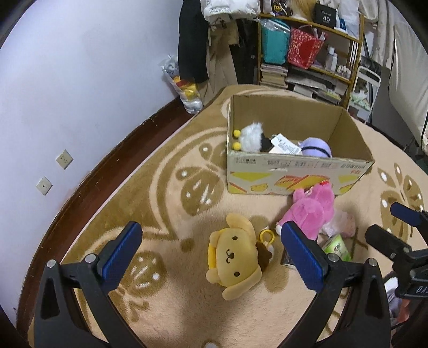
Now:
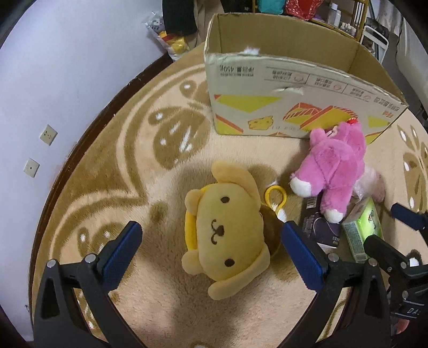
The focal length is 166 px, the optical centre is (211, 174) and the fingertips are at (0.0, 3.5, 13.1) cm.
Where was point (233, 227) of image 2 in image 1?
[239, 253]
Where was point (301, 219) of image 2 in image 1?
[284, 251]
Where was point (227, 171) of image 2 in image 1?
[236, 220]
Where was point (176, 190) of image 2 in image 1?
[199, 231]
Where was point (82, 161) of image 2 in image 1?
[114, 198]
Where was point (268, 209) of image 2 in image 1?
[261, 244]
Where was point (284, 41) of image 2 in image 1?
[282, 114]
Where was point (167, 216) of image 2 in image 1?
[193, 248]
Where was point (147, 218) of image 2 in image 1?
[178, 249]
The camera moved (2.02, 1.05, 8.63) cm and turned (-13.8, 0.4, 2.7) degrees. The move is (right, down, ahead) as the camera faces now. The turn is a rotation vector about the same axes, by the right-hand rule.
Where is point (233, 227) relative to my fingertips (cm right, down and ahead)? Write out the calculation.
In image 1: (239, 253)
Lens distortion: too large to triangulate
Depth by eye ≈ 11.1 cm
Right of the camera ≈ 1.5 cm
Down from the camera ≈ 3.7 cm
From the fingertips = (right, down, depth) − fingertips = (1.5, 3.7, 11.1) − (0.0, 3.5, 13.1) = (1.5, 0.2, -2.0) cm
Between the fingers? yes
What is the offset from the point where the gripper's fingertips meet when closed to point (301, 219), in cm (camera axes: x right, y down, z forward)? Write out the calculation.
In image 1: (284, 251)
Lens distortion: too large to triangulate
Depth by eye ≈ 15.0 cm
Right of the camera ≈ 9.4 cm
Down from the camera ≈ 4.7 cm
From the fingertips = (right, down, depth) − fingertips = (9.4, 4.7, 15.0) − (0.0, 3.5, 13.1) = (9.4, 1.2, 1.9) cm
Between the fingers? no
